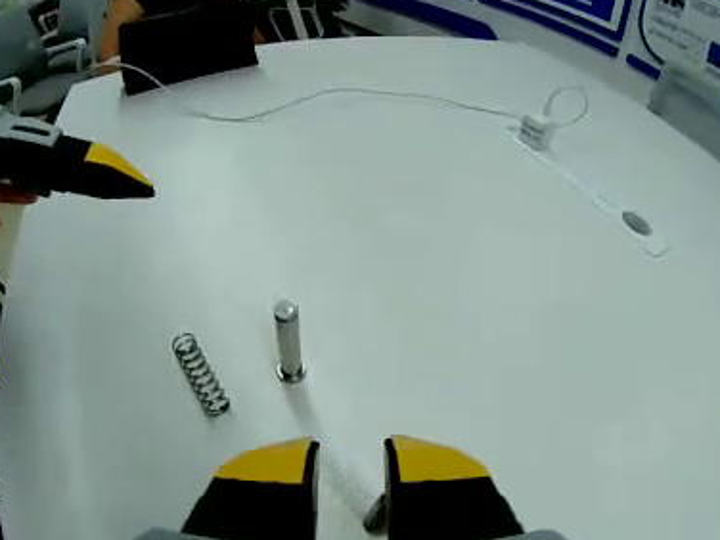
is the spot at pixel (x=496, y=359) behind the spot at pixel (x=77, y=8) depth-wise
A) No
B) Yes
A)
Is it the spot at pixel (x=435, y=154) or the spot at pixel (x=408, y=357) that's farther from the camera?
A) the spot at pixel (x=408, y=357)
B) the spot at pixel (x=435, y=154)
B)
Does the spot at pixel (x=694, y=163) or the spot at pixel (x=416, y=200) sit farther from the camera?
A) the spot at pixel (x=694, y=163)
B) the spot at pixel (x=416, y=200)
A)
